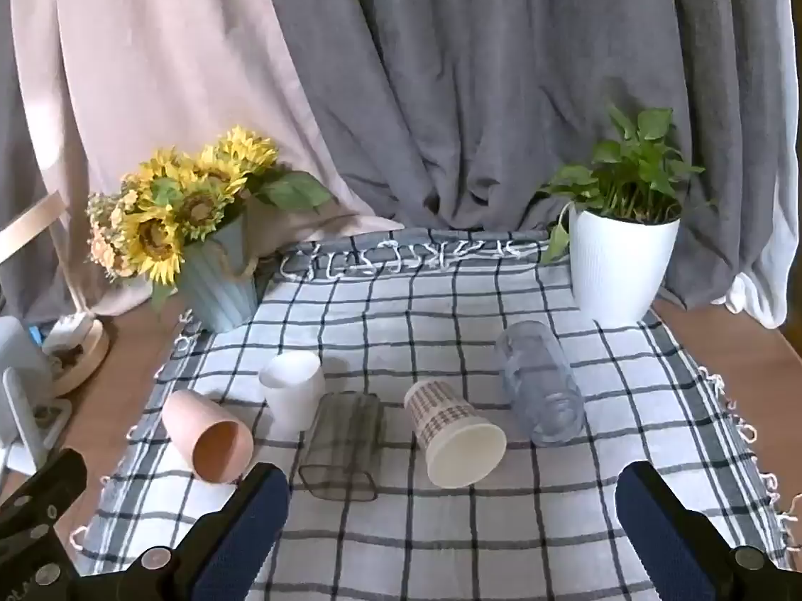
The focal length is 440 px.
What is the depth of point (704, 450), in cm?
38.1
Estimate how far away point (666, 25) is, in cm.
37.2
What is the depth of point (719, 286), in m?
0.528
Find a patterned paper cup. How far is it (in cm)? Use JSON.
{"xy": [456, 443], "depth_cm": 35.1}
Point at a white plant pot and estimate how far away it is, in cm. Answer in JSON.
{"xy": [619, 265], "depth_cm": 47.6}
